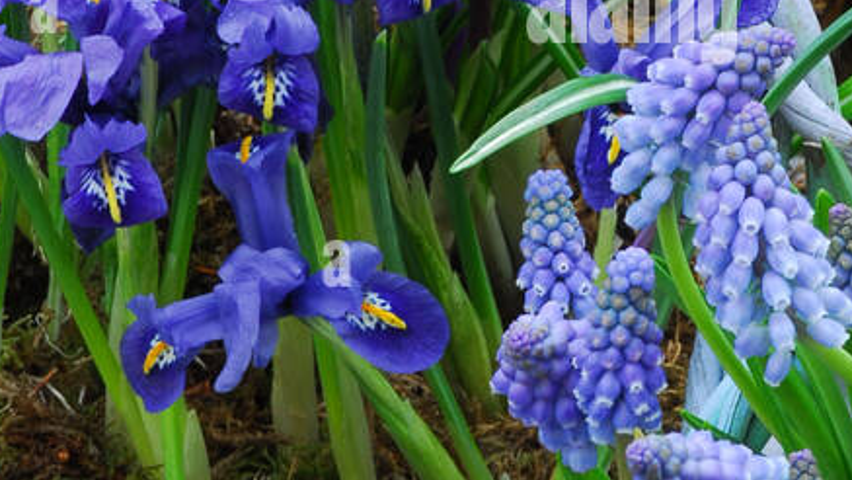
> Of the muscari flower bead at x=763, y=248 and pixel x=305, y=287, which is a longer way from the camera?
pixel x=305, y=287
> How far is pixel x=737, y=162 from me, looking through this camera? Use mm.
700mm
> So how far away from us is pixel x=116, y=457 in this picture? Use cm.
96.1cm
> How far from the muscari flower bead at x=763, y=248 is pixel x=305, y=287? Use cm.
19.2cm
